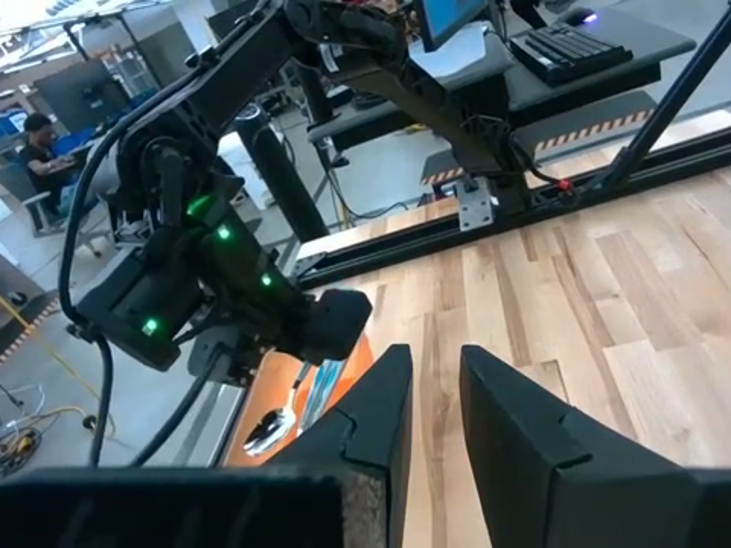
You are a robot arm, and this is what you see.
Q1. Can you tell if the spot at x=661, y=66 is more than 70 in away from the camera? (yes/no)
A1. No.

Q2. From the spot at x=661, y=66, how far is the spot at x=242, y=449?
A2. Around 39.9 in.

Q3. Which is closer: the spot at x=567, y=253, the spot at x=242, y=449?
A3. The spot at x=242, y=449.

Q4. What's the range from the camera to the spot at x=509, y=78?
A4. Around 44.4 in.

